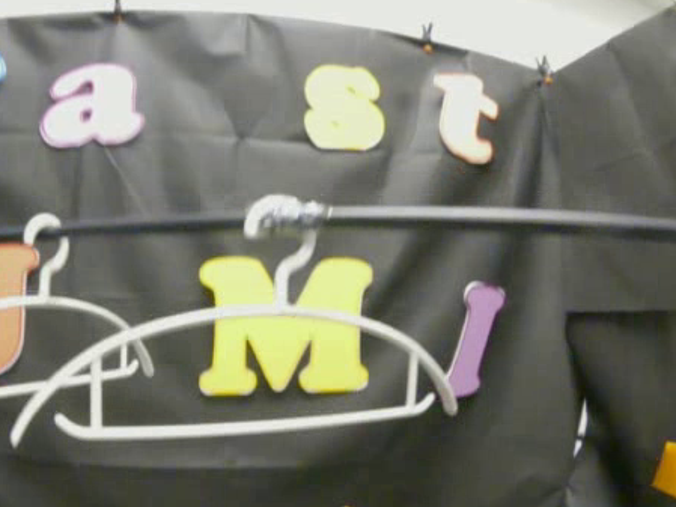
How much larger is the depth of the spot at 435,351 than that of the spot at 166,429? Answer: 0.184 m
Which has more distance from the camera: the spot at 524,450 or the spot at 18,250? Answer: the spot at 524,450
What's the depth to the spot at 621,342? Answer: 0.888 m
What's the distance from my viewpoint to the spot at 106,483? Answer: 0.672 m
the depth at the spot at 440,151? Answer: 0.939 m
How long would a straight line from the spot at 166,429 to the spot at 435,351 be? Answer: 0.529 m
